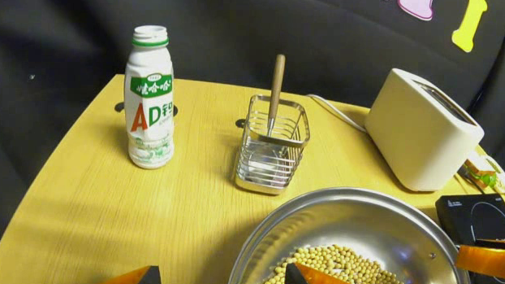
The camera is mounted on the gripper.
**Question:** What's the minimum gripper opening that fits around the milk bottle?
**Answer:** roughly 2.2 in

**Question:** How far does the steel pot at (353,219) sit from the milk bottle at (149,98)?
**Answer:** roughly 10.9 in

**Question:** Please tell me the depth of the milk bottle as seen from the camera.
**Answer:** roughly 10.5 in

